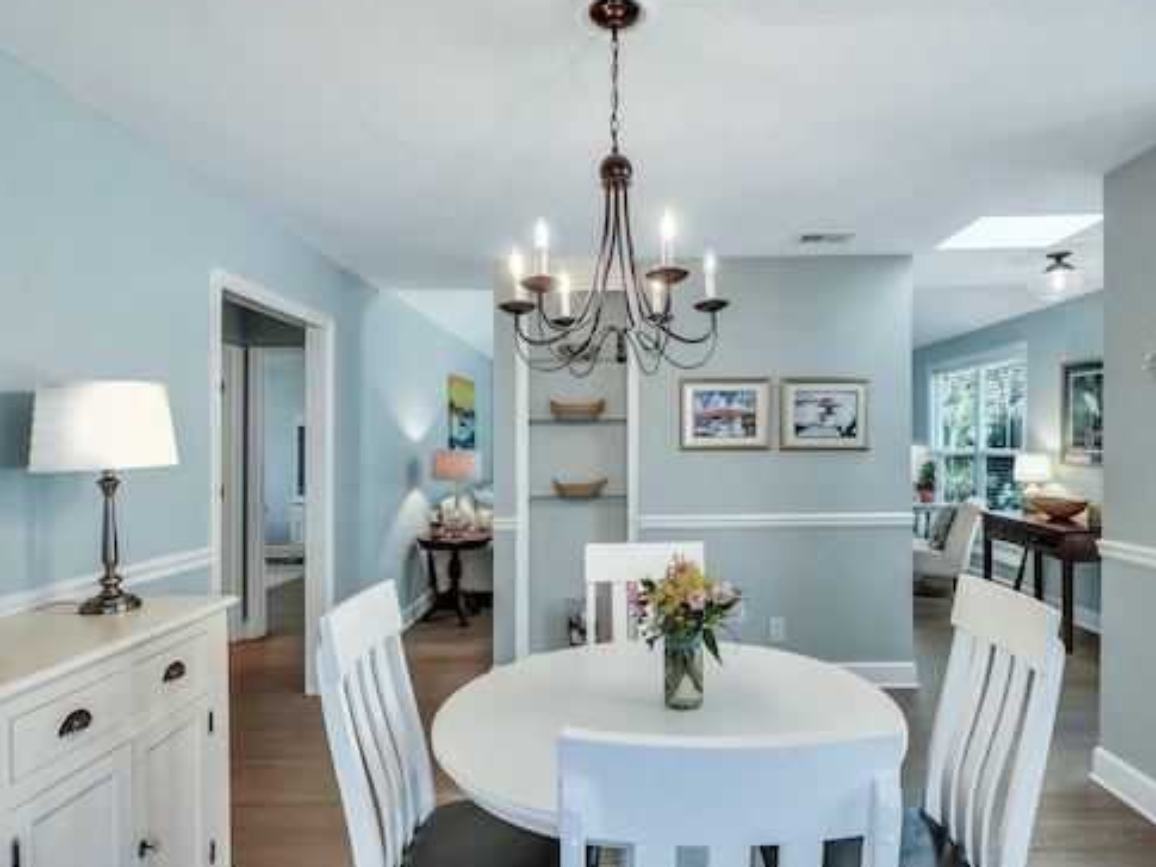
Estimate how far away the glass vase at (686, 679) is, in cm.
163.9
